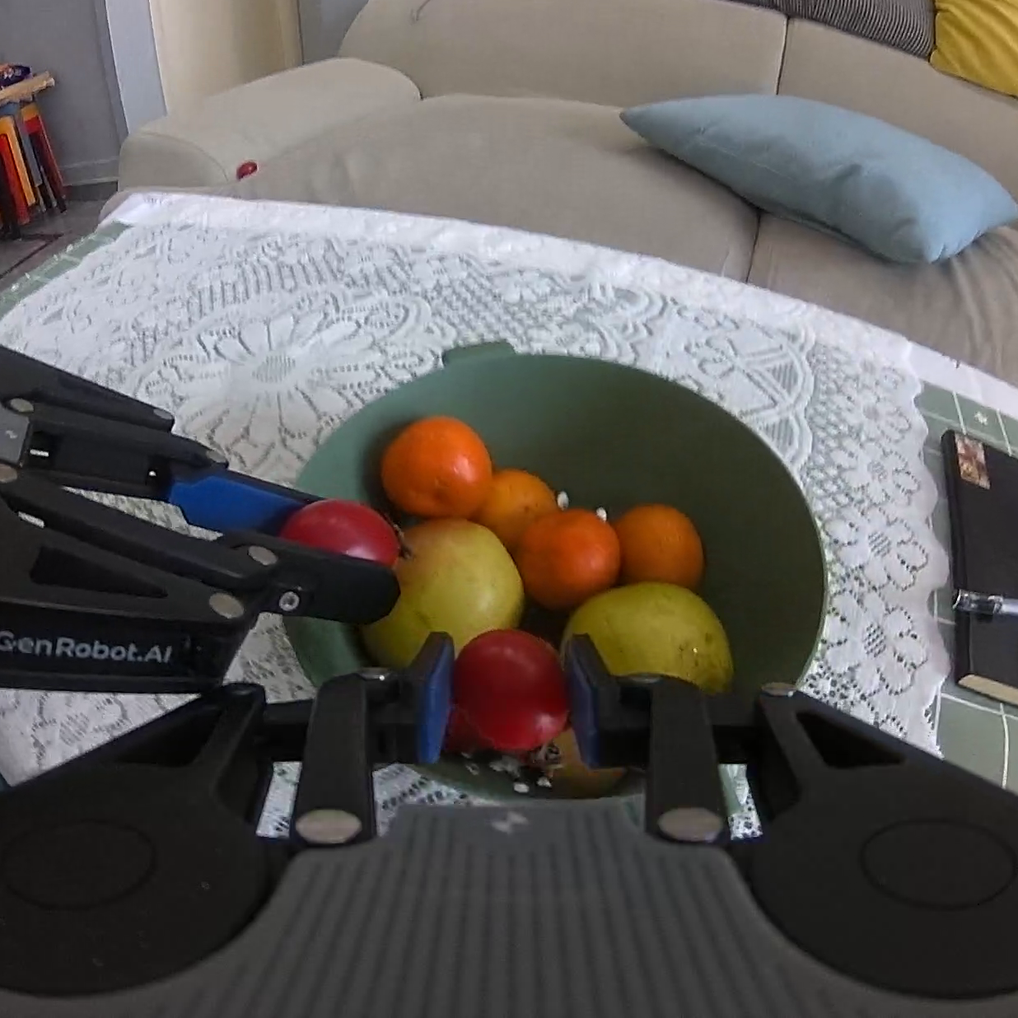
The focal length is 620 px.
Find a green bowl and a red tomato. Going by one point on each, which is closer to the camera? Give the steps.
Green bowl: at (613, 436), depth ≈ 28.4 cm
Red tomato: at (508, 681), depth ≈ 13.5 cm
Comparison: 13.5 < 28.4
Answer: red tomato
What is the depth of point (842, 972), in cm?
3.3
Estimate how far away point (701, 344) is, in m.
0.434
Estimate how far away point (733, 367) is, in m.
0.416
